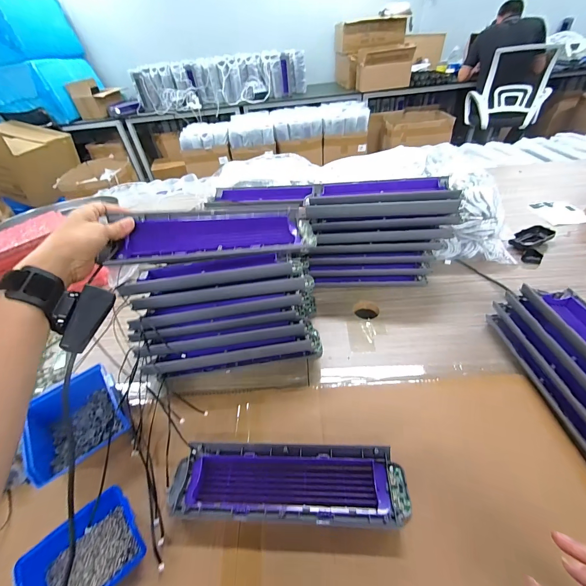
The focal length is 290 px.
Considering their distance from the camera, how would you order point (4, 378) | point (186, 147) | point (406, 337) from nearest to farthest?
point (4, 378), point (406, 337), point (186, 147)

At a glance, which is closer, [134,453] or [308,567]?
[308,567]

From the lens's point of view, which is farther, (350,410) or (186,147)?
(186,147)

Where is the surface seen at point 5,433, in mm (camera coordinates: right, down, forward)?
(-218, 106, 223)

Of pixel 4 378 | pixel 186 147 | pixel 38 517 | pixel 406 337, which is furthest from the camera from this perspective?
pixel 186 147

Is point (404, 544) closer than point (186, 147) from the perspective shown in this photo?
Yes

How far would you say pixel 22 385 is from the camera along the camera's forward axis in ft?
0.79

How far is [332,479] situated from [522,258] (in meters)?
0.68

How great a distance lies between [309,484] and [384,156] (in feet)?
2.57

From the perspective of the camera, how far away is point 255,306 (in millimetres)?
491

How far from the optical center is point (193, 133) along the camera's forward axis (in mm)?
2446

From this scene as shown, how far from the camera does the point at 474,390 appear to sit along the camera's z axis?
1.467ft

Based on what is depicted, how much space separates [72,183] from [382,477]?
108.78 inches

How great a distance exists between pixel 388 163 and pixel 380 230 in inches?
11.84

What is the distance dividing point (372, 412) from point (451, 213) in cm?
38.1

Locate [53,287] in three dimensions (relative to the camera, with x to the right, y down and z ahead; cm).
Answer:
(-23.1, -0.6, 28.4)

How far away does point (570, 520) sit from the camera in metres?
0.34

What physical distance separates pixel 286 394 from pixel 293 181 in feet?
2.14

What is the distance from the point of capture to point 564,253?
732 mm

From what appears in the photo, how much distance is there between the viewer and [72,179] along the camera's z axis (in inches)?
86.80

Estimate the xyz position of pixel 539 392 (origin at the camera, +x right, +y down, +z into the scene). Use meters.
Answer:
(0.369, 0.149, 0.442)

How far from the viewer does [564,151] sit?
1373 mm

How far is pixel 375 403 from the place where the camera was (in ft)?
1.51
